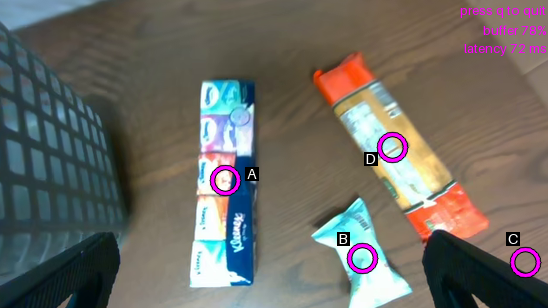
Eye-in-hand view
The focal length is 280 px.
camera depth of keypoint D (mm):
392
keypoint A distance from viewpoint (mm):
350
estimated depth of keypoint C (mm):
383
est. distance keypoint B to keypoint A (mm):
192
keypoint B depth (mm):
340
